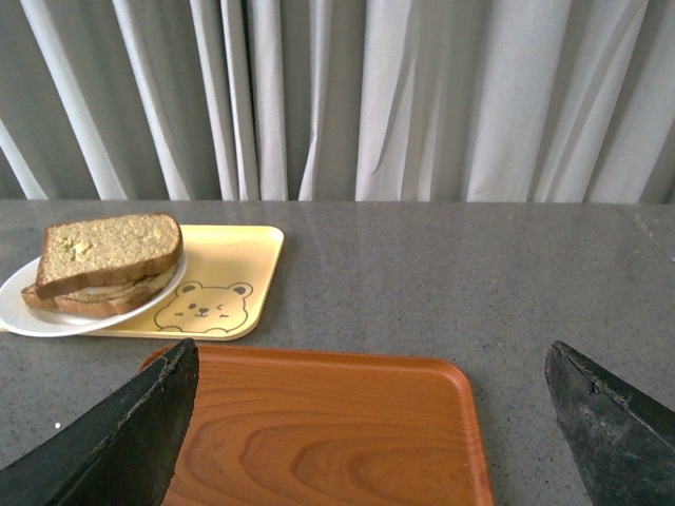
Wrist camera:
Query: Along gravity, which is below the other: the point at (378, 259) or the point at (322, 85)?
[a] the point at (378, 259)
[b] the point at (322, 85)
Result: [a] the point at (378, 259)
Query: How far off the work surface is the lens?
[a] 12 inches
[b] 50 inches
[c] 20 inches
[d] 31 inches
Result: [a] 12 inches
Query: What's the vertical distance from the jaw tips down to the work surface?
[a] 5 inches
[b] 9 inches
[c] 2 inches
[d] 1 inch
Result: [b] 9 inches
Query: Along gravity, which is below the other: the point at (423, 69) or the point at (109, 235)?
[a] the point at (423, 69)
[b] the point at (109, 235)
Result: [b] the point at (109, 235)
